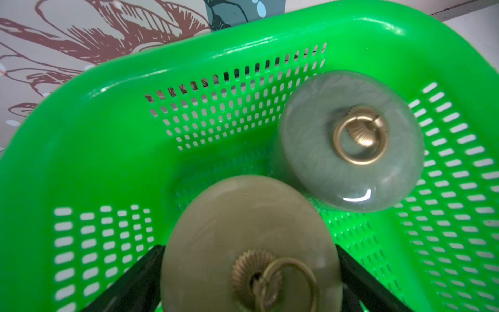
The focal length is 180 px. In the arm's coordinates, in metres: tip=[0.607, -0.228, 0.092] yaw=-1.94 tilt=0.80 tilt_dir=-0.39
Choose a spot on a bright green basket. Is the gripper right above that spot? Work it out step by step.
Bright green basket: pixel (111, 156)
Going straight down, the gripper lands at: (246, 251)
Offset right in the image: about -0.089 m
Offset up in the image: about 0.052 m
Image right, in the arm's axes = (cos(yaw), sin(yaw)) = (cos(-1.94), sin(-1.94)) = (-0.361, -0.933)
Image up, in the arm's axes = (-sin(yaw), cos(yaw)) = (0.933, -0.361)
Move = offset right * image right + offset up * image up = -0.089 * (-0.361, -0.933) + 0.052 * (0.933, -0.361) = (0.081, 0.064) m
Target = tip + move = (0.607, -0.228) + (0.081, 0.064) = (0.688, -0.164) m
Distance to move = sqrt(0.081^2 + 0.064^2) = 0.103 m
Lined up (within 0.02 m)? 0.103 >= 0.02, so no
